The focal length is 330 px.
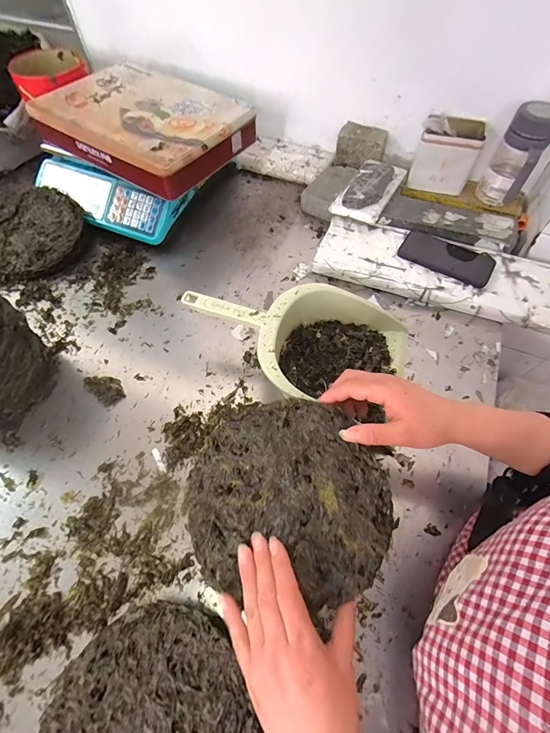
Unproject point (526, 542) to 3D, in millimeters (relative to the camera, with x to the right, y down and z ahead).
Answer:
(177, 123, 234)

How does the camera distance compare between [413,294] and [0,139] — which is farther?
[0,139]

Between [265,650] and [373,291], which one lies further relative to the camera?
[373,291]

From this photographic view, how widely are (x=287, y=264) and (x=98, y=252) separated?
1.308 feet

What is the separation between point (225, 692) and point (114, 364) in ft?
1.494

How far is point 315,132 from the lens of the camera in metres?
0.869

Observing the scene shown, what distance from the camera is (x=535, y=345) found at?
847 mm

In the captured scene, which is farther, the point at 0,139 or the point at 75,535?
the point at 0,139

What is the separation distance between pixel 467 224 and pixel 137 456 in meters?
0.750

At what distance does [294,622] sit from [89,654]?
239 mm

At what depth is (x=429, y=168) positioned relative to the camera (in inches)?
28.88

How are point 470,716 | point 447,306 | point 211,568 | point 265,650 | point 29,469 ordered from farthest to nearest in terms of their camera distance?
point 447,306 > point 29,469 > point 211,568 > point 265,650 > point 470,716

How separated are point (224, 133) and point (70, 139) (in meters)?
0.302

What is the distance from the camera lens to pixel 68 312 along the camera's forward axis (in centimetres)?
62.1

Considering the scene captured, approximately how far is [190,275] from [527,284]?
639 millimetres

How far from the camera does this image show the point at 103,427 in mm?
501

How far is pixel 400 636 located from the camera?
369 millimetres

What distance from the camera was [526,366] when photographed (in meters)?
0.906

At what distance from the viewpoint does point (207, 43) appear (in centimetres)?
84.1

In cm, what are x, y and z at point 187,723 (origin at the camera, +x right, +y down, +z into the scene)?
(-8.2, 33.7, 31.4)

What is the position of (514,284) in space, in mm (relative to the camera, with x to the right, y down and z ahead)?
(441, -150, 615)

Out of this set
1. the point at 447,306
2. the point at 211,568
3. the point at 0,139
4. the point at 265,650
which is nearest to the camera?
the point at 265,650

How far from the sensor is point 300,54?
28.54 inches
